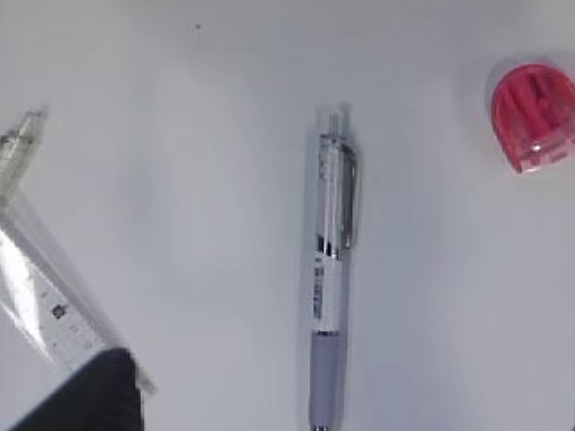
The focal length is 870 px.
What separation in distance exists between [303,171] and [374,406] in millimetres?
106

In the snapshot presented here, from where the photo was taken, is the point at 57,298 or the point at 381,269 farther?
the point at 57,298

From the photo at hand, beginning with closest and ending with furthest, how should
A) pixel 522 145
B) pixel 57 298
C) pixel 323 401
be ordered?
1. pixel 522 145
2. pixel 323 401
3. pixel 57 298

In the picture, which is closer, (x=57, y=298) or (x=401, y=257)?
(x=401, y=257)

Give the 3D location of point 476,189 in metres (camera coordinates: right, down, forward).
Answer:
(0.080, -0.011, 0.363)

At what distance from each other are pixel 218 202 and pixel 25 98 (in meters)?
0.103

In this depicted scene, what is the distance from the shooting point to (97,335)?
0.405 m

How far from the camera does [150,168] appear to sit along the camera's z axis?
15.73 inches

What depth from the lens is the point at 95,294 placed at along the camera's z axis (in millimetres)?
408

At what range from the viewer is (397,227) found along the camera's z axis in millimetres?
372

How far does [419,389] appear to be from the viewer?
0.372 meters

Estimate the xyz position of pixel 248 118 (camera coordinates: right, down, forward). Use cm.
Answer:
(-1.7, -4.3, 38.7)

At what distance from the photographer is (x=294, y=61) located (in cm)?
38.1

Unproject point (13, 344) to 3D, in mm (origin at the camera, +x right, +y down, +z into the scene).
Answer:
(-125, 59, 419)

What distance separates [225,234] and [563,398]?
16.1 centimetres

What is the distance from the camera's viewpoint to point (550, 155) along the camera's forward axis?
347 mm

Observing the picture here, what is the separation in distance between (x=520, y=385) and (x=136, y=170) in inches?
7.60

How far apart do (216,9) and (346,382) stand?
173mm

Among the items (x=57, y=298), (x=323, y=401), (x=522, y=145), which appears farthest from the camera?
(x=57, y=298)

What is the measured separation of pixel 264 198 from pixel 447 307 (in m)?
0.093

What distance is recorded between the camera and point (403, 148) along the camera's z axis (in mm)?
370

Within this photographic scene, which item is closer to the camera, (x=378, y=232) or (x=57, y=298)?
(x=378, y=232)

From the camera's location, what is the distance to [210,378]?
1.299ft
